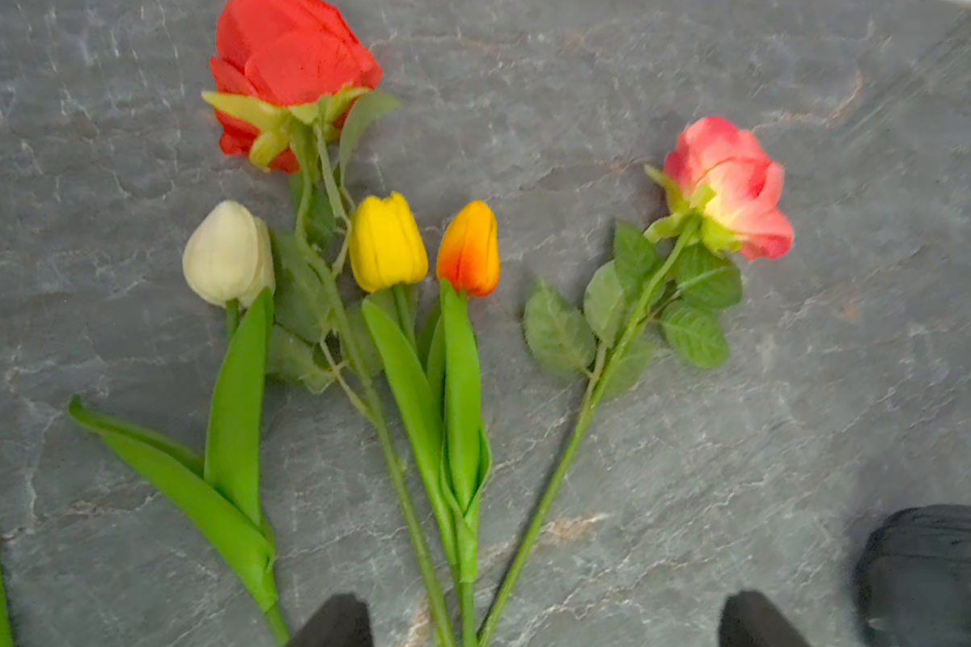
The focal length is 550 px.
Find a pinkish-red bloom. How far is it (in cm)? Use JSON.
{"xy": [716, 159], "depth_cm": 31.3}
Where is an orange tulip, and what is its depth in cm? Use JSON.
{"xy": [468, 253], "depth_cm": 27.3}
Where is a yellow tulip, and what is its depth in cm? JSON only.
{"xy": [387, 240], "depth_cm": 25.9}
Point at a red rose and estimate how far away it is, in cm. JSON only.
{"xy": [290, 51], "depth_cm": 25.9}
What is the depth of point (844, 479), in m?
0.324
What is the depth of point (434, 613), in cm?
23.3
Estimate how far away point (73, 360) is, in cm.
23.6
